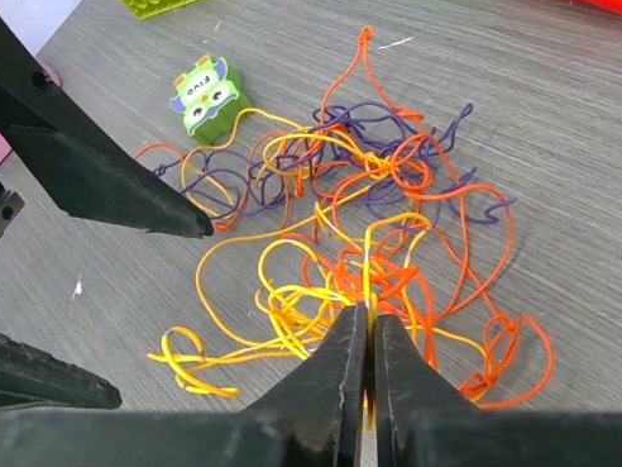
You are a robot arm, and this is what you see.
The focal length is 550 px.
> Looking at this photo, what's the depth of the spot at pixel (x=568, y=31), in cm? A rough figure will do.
Its depth is about 30 centimetres.
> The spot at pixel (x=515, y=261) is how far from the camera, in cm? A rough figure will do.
I'd say 26 centimetres.
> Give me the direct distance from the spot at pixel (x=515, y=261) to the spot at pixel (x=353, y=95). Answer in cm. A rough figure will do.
I get 17 centimetres.
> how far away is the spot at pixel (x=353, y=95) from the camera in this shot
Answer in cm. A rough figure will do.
Maybe 37 centimetres.
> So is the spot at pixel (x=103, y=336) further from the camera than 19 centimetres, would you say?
yes
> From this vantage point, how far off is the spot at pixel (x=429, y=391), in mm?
87 millimetres or so.
